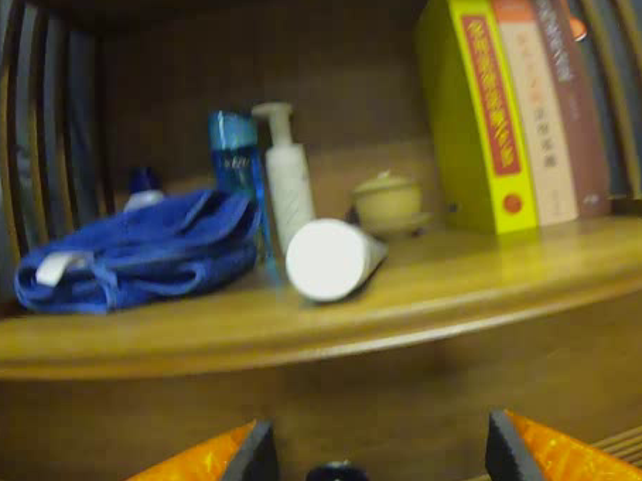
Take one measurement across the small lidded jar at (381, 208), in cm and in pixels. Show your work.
Physical size: about 7.5 cm
Edge pixels: (356, 216), (423, 195)
Size in the image = sqrt((423 - 356)^2 + (216 - 195)^2) = 70 px
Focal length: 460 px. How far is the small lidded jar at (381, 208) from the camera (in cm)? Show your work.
Distance from the camera = focal length * physical size / size in the image = 460 * 7.5 / 70 = 49.3 cm
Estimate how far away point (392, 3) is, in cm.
53.7
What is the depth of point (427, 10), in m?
0.436
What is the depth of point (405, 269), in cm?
29.5
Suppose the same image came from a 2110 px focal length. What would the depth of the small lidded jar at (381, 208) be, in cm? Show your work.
Distance from the camera = focal length * physical size / size in the image = 2110 * 7.5 / 70 = 226.1 cm
